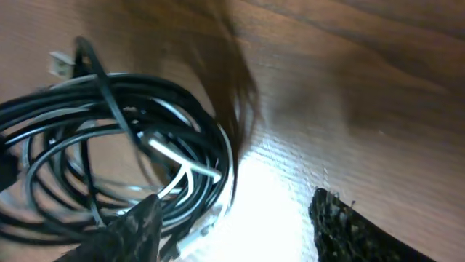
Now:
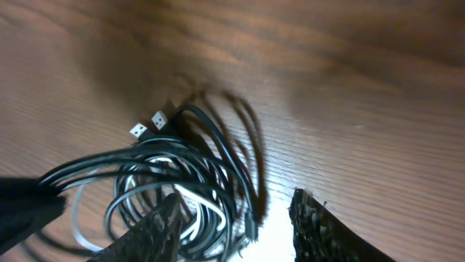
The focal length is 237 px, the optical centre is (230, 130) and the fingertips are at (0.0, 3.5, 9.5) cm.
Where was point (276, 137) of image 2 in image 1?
[275, 135]
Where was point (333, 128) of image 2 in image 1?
[347, 131]
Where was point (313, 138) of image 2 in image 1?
[319, 141]
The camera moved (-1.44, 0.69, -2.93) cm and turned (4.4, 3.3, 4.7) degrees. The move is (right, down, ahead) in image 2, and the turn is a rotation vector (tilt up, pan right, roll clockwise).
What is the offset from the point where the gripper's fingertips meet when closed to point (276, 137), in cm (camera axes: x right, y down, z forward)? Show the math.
In image 1: (275, 135)
Lens distortion: small
Without the rotation = (275, 135) rotated by (-4.4, -3.3, -4.7) degrees = (262, 150)
Disparity in x = 262 - 276 = -14 px
Pixels from centre = 262 - 230 = 32 px
Depth = (focal length · move right - pixels from centre · move ahead) / disparity = (237 · (-1.44) - 32 · (-2.93)) / (-14) = (-341.28 - (-93.76)) / (-14) = -247.52 / (-14) = 17.7 cm
Right of the camera = (x - centre x) · depth / focal length = (276 - 230) · 17.7 / 237 = 3.4 cm
Down from the camera = (y - centre y) · depth / focal length = (137 - 130) · 17.7 / 237 = 0.5 cm
Offset = (right, down, depth) - fingertips = (3.4, 0.5, 17.7) - (0.0, 3.5, 9.5) = (3.4, -3.0, 8.2) cm
Between the fingers? no
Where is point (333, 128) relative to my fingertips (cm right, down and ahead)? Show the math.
In image 1: (347, 131)
Lens distortion: small
Without the rotation = (347, 131) rotated by (-4.4, -3.3, -4.7) degrees = (331, 140)
Disparity in y = 140 - 128 = 12 px
Pixels from centre = 140 - 130 = 10 px
Depth = (focal length · move down - pixels from centre · move ahead) / disparity = (237 · 0.69 - 10 · (-2.93)) / 12 = (163.53 - (-29.3)) / 12 = 192.83 / 12 = 16.1 cm
Right of the camera = (x - centre x) · depth / focal length = (333 - 230) · 16.1 / 237 = 7.0 cm
Down from the camera = (y - centre y) · depth / focal length = (128 - 130) · 16.1 / 237 = -0.1 cm
Offset = (right, down, depth) - fingertips = (7.0, -0.1, 16.1) - (0.0, 3.5, 9.5) = (7.0, -3.6, 6.6) cm
Between the fingers? no
